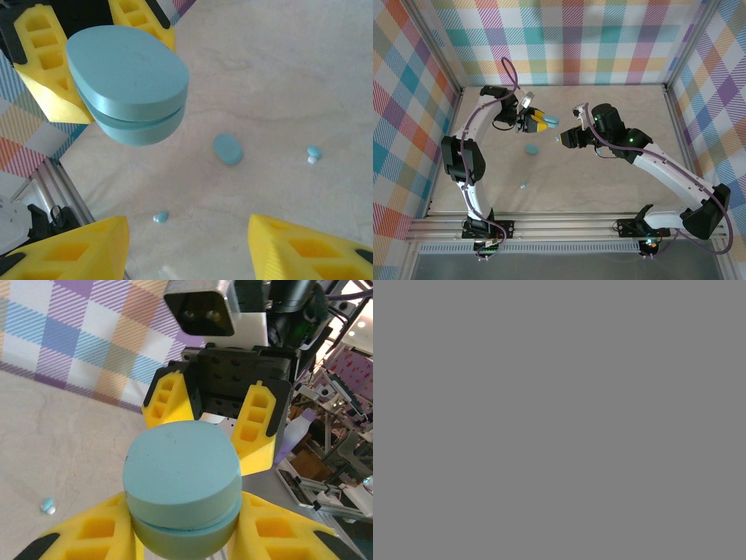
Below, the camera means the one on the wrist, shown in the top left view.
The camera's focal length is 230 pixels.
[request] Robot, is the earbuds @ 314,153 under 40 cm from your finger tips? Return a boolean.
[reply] True
